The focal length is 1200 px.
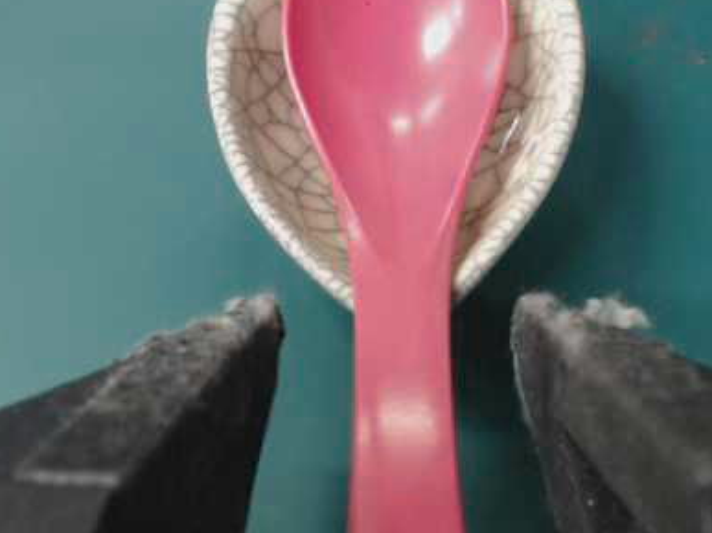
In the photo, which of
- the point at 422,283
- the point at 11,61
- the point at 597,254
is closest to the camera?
the point at 422,283

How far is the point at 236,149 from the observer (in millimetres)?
181

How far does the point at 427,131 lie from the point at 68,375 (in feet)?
0.233

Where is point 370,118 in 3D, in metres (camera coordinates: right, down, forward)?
(0.002, -0.023, 0.188)

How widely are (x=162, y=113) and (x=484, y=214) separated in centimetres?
7.7

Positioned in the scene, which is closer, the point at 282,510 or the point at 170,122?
the point at 282,510

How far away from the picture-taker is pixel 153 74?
0.783 ft

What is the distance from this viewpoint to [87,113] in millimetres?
234

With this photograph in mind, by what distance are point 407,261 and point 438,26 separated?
0.144ft

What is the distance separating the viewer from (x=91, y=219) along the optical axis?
0.217 meters

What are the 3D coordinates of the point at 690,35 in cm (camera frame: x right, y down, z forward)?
(6.6, -4.6, 23.5)

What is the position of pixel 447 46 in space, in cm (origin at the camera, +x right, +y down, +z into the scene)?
(1.5, -3.5, 19.3)

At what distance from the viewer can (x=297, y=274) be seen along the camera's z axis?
20.7 centimetres

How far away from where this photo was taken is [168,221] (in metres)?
0.216

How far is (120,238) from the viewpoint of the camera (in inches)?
8.44

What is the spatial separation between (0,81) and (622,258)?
0.127m

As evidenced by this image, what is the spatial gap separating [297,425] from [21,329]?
5.1 cm

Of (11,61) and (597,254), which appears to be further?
(11,61)

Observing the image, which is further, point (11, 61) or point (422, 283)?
point (11, 61)

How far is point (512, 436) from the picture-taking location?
18.6cm

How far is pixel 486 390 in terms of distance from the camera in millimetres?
192

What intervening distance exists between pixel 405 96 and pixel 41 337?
0.073 metres

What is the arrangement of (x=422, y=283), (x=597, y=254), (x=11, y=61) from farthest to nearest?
(x=11, y=61), (x=597, y=254), (x=422, y=283)
